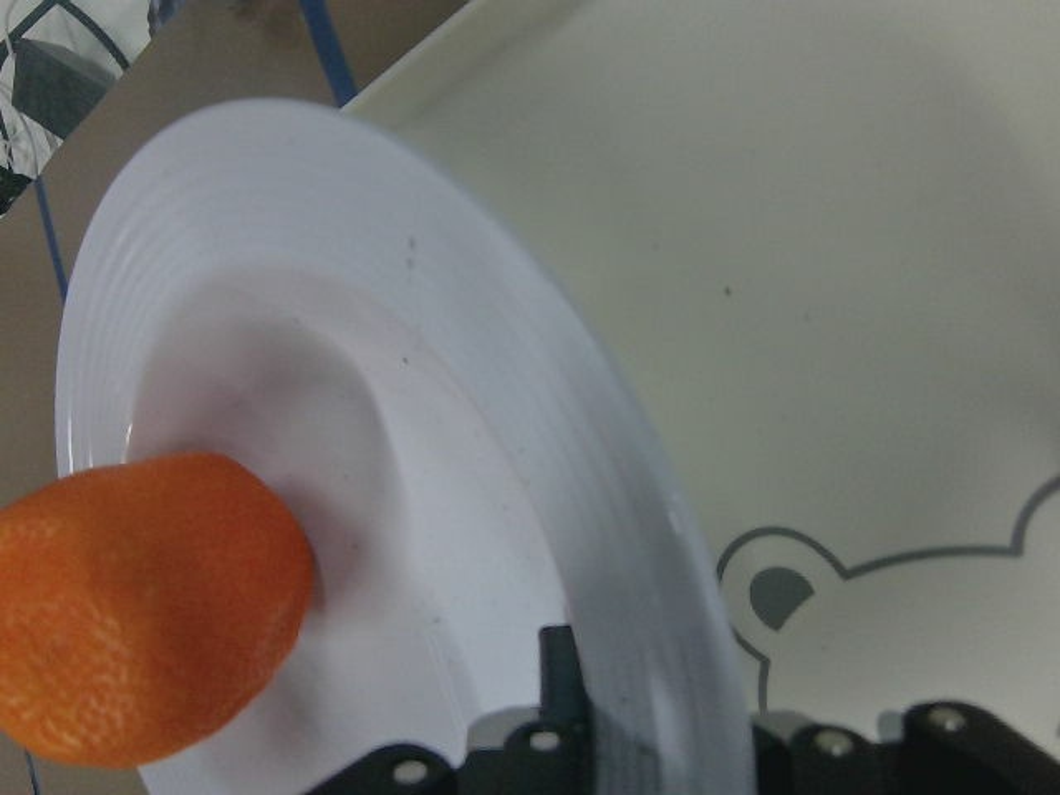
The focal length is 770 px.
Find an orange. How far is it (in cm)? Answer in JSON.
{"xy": [156, 578], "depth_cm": 15.9}
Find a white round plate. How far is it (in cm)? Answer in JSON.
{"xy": [292, 305], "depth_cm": 16.3}
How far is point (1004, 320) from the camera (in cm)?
15.2
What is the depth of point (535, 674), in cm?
16.4
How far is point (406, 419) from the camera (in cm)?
16.7
